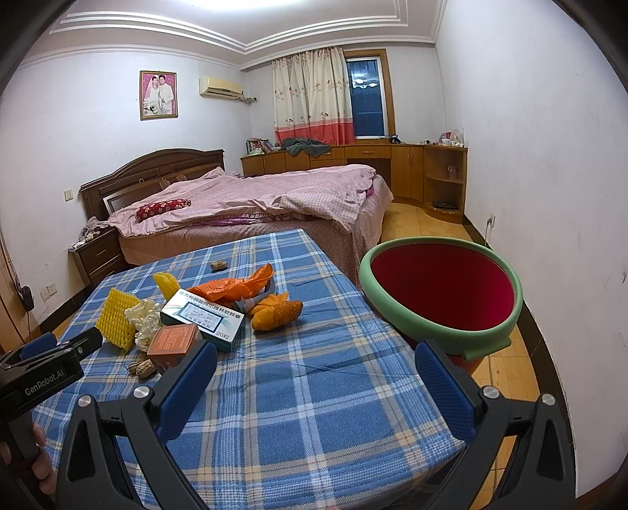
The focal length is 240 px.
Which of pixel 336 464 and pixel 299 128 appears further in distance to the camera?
pixel 299 128

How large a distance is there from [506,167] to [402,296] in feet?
4.409

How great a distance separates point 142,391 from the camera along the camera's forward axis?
61mm

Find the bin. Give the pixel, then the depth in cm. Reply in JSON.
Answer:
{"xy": [444, 292], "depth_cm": 41.6}

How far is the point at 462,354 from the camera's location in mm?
212

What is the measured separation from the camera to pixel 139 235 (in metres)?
1.337

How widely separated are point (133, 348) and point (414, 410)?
0.334 meters

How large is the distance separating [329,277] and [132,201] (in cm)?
235.7

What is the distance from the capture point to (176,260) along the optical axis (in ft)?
1.642

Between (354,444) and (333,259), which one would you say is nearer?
(354,444)

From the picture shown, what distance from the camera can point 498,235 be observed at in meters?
1.224

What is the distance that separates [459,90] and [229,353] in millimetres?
2871

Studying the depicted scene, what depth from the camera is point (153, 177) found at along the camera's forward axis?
1.982 m

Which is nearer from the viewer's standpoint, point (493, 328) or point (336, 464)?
point (336, 464)

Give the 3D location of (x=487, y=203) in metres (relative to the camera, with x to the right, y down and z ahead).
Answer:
(1.294, -0.526, 1.412)

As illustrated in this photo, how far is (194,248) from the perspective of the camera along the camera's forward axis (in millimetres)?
1187

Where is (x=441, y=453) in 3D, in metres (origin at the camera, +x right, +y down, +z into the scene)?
(0.091, 0.129, 0.118)

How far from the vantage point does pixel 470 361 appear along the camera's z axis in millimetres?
205
